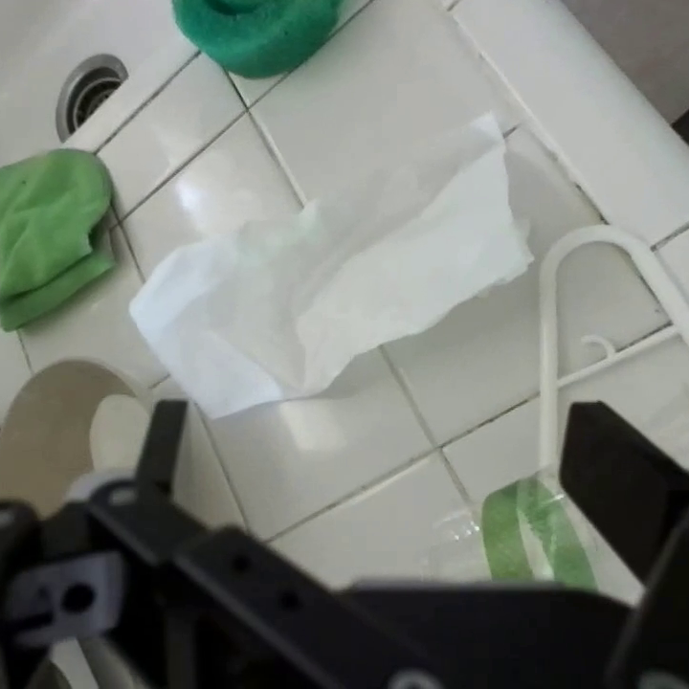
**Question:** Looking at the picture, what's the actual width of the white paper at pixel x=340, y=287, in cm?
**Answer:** Approximately 7.9 centimetres.

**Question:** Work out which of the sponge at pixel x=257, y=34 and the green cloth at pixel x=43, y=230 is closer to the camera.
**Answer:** The sponge.

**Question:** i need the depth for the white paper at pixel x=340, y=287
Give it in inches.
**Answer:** Approximately 13.8 inches.

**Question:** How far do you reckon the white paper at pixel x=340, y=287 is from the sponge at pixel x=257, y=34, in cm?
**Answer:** Approximately 14.5 centimetres.

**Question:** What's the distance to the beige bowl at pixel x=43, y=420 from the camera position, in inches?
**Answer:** Approximately 16.0 inches.

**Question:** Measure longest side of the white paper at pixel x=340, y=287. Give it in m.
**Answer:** Approximately 0.189 metres.

